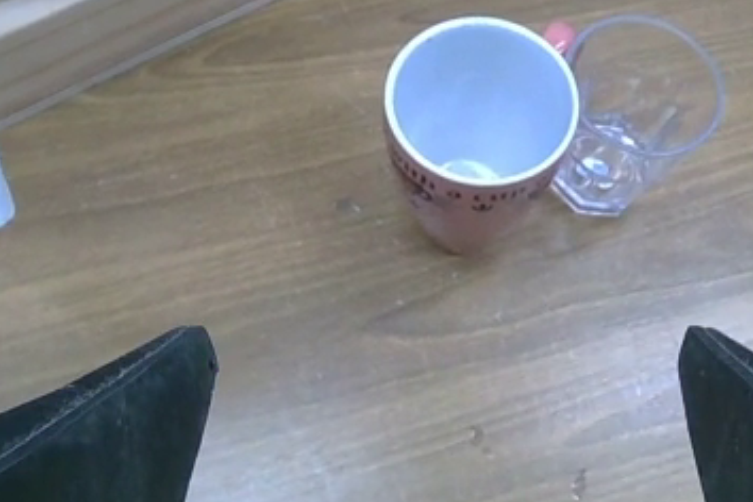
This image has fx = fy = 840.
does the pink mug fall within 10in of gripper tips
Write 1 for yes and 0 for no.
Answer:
1
